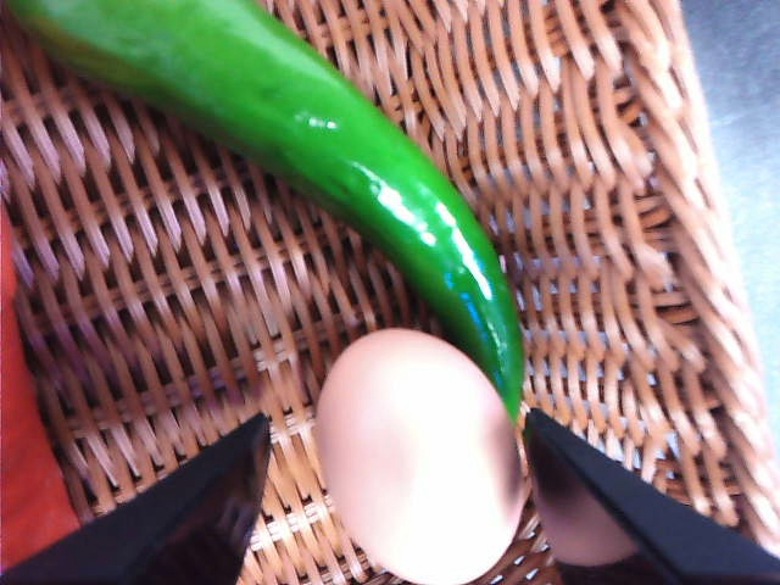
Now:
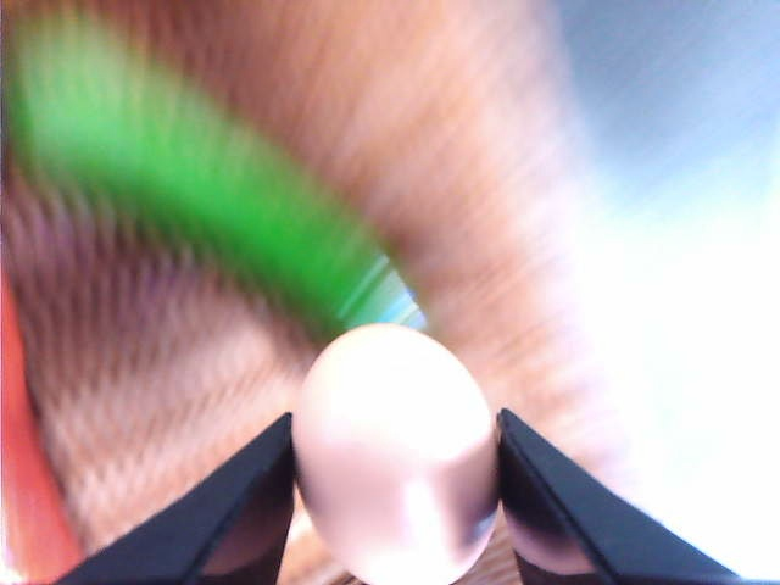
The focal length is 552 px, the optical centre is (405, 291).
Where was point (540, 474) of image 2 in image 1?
on the gripper
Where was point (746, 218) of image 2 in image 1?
out of view
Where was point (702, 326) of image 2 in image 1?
out of view
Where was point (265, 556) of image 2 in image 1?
on the gripper
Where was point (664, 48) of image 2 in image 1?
out of view
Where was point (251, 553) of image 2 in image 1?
on the gripper
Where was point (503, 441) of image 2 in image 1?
on the gripper
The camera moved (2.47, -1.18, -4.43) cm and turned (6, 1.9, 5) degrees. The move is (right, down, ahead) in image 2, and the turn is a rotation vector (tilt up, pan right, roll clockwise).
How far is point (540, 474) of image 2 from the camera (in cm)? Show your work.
In image 1: it moves with the camera, so can't triangulate
Depth ≈ 9.4 cm
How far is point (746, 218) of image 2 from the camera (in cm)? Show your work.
In image 1: out of view, so can't triangulate
Depth ≈ 26.7 cm
